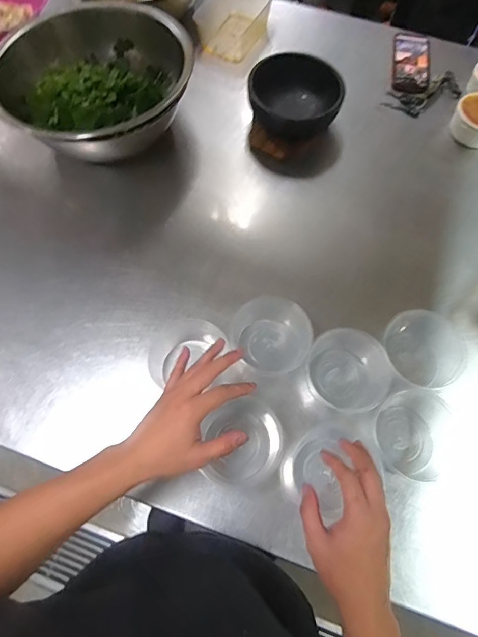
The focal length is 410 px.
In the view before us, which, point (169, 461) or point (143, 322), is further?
point (143, 322)

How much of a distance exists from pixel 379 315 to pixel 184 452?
39.0cm

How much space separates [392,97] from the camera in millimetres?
840

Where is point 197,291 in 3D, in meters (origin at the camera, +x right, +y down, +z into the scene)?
(-0.069, -0.045, 0.678)

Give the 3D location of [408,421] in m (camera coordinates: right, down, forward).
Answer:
(0.244, 0.147, 0.590)

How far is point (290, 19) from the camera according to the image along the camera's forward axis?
914 millimetres

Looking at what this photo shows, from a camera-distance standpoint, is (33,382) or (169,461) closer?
(169,461)

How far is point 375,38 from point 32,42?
70.4 centimetres

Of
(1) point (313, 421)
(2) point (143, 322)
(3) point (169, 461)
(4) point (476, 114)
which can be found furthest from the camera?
(4) point (476, 114)

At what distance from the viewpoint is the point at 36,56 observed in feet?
2.427

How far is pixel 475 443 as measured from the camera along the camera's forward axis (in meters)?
1.317

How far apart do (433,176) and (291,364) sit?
47.1 centimetres

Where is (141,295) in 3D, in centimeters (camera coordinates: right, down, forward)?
(-15.9, -3.8, 67.2)

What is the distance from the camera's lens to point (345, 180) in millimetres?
761

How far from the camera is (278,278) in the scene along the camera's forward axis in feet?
2.252

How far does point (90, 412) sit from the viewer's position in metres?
0.601

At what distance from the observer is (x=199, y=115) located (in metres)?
0.824

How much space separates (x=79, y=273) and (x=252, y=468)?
423 millimetres

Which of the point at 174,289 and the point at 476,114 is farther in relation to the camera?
the point at 476,114

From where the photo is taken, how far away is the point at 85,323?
2.112 ft

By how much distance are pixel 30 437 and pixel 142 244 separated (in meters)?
0.347

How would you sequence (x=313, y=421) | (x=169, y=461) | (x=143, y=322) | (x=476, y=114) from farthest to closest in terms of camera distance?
(x=476, y=114), (x=143, y=322), (x=313, y=421), (x=169, y=461)

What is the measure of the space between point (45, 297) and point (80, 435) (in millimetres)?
231
